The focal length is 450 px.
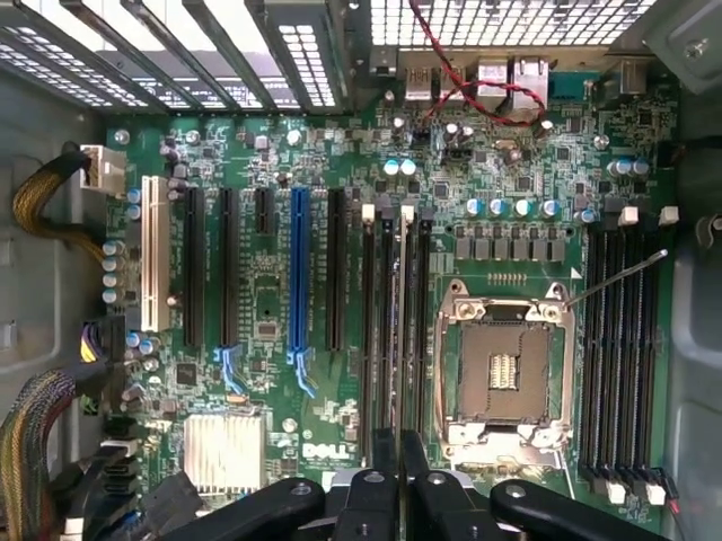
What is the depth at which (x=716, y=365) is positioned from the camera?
0.214 meters

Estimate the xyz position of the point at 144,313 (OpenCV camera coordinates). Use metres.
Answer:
(-0.119, 0.021, 0.244)

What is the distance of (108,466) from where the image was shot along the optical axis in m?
0.244

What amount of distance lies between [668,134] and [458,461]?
215 millimetres

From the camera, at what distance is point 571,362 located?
0.249 metres

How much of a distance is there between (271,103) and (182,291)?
4.61 inches

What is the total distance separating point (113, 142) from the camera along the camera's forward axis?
25.6 centimetres

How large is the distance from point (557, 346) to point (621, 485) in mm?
80

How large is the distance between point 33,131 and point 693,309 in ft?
1.142

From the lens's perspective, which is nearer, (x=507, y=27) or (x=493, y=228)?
(x=507, y=27)

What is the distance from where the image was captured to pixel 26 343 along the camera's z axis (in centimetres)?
21.3

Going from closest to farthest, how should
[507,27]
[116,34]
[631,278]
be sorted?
[116,34], [507,27], [631,278]

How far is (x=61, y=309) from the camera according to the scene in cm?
23.5

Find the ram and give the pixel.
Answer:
(397, 327)

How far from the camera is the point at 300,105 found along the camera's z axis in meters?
0.237

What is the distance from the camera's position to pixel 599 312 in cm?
24.4

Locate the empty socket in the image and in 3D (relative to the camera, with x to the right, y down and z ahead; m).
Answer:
(502, 365), at (0.080, 0.051, 0.250)

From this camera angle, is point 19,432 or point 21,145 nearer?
point 19,432

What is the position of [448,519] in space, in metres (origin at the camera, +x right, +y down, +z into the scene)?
(0.017, 0.046, 0.083)
